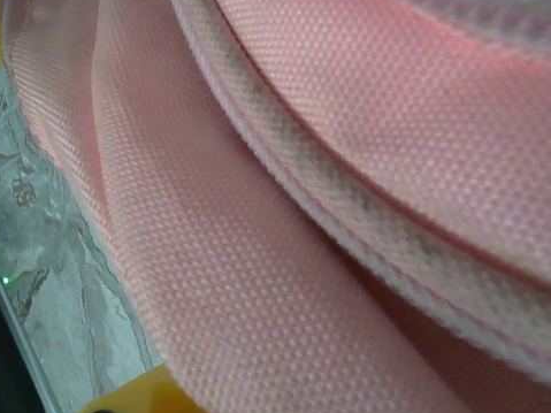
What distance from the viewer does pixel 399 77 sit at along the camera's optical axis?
6.1 cm

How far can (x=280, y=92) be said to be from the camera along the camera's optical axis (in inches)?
2.68

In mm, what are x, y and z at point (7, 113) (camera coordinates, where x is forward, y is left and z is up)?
(250, 156, 54)

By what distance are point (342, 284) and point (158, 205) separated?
0.093ft

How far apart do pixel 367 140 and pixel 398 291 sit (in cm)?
2.1

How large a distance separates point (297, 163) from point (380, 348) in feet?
0.09

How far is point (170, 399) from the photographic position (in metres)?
0.07

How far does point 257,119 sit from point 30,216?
21.9 centimetres

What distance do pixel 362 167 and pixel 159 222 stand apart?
30 millimetres

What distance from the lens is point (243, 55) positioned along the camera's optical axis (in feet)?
0.23

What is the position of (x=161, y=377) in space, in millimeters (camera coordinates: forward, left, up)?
(76, 19, -29)

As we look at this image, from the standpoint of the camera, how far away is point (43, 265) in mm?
237

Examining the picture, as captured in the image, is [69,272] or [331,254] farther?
[69,272]

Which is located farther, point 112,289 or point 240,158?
point 112,289

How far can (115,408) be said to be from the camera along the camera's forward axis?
6.9 cm

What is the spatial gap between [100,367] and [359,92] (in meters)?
0.20

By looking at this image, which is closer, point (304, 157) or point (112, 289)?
point (304, 157)

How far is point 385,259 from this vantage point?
62 millimetres

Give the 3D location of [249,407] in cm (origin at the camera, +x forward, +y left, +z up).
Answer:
(5.9, 0.3, -2.6)

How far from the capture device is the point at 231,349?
0.06m

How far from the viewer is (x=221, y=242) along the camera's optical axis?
0.204 feet
